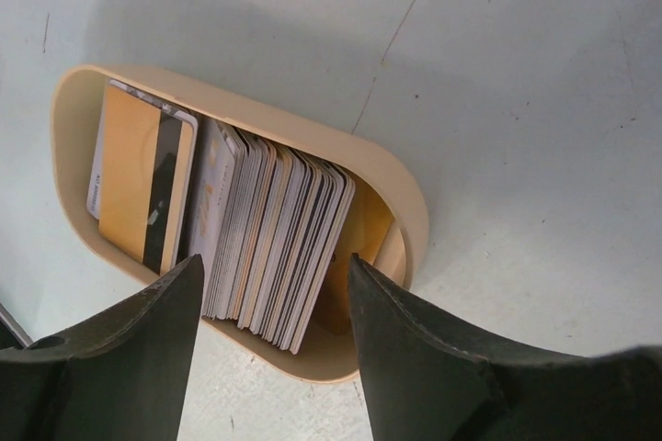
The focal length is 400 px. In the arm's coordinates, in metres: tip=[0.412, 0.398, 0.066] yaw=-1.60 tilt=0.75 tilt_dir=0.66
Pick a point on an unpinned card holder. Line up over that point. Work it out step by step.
Unpinned card holder: pixel (365, 233)
Where the gripper would land: (287, 256)
Offset right in the image ~ 0.022 m
Offset up in the image ~ 0.005 m
Image right, in the arm's axes = (cos(yaw), sin(yaw)) = (cos(-1.60), sin(-1.60)) = (-0.029, -1.000)
Image up, in the arm's axes = (-sin(yaw), cos(yaw)) = (1.000, -0.029)
Move = offset right * image right + offset up * image up = 0.022 * (-0.029, -1.000) + 0.005 * (1.000, -0.029) = (0.004, -0.022) m
New position = tip + move = (0.412, 0.398) + (0.004, -0.022) = (0.416, 0.376) m
Length of the move = sqrt(0.004**2 + (-0.022)**2) = 0.022 m
Lined up already (within 0.02 m)? 0.022 >= 0.02, so no
